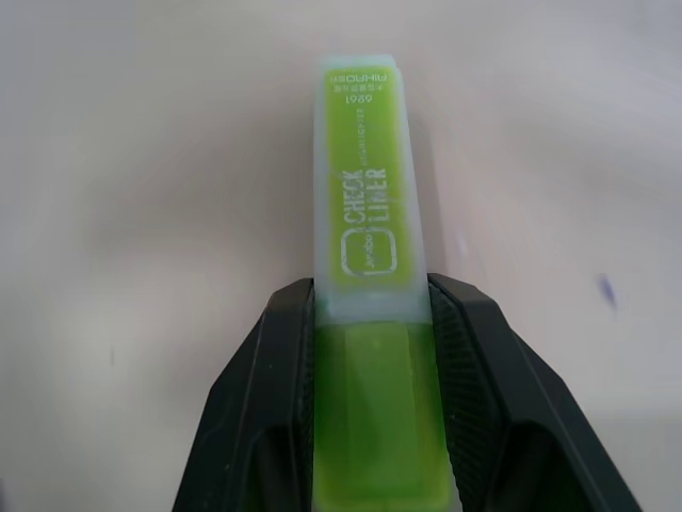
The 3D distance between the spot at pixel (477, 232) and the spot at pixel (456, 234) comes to 0.6 centimetres.
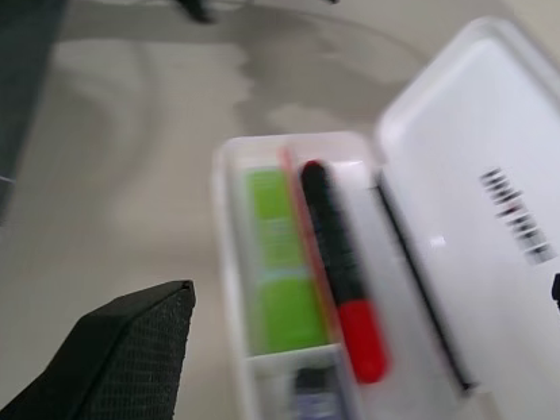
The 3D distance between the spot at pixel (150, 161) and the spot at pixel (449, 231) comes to 16.7 centimetres.
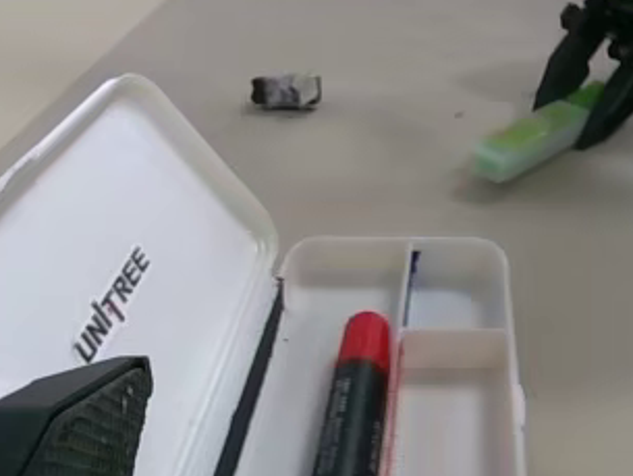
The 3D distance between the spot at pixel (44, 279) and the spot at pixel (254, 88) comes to 27.4 centimetres.
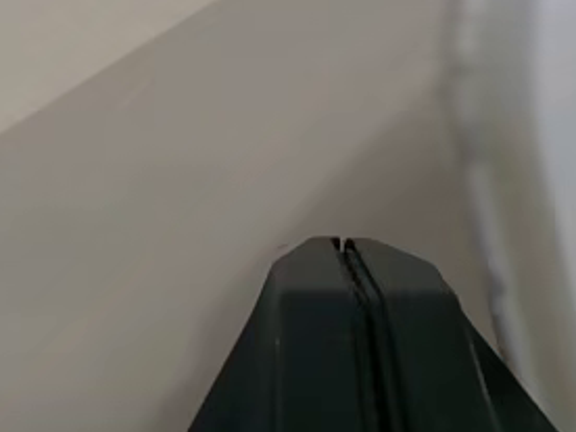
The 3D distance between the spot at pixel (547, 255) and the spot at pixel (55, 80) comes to 18.7 centimetres.
